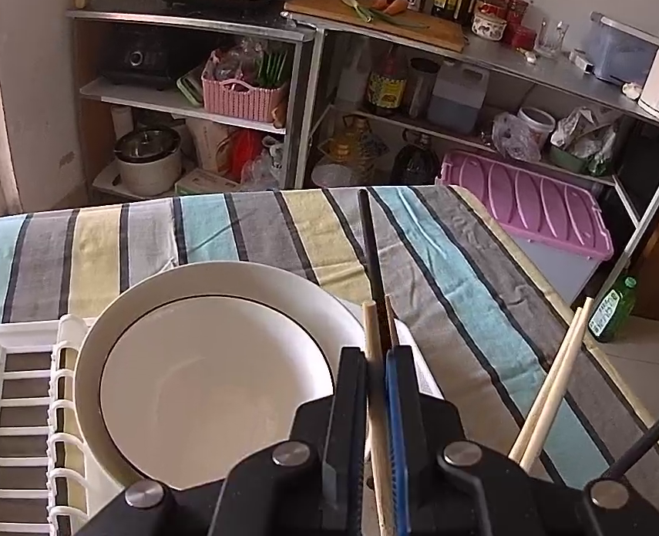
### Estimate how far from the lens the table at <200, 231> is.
41.4 cm.

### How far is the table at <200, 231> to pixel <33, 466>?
24.9 cm.

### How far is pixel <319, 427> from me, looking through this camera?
9.7 cm.

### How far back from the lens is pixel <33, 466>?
23.1 cm.

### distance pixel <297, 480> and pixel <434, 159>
153.4 cm.

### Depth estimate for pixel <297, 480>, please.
7.7 cm.

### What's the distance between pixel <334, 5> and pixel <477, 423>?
108.7 cm.

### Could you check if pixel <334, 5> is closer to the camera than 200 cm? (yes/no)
Yes.

